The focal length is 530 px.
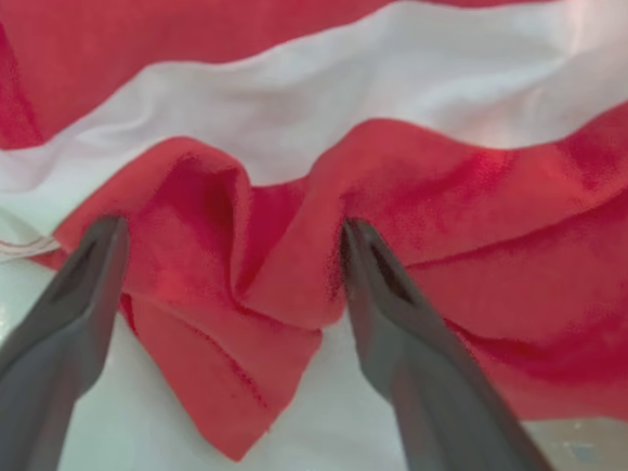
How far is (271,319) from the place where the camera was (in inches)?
4.77

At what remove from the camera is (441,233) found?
0.12m

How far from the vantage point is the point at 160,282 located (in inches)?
4.47

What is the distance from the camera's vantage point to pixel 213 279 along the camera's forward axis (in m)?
0.12

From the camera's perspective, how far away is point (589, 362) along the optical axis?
0.13 meters
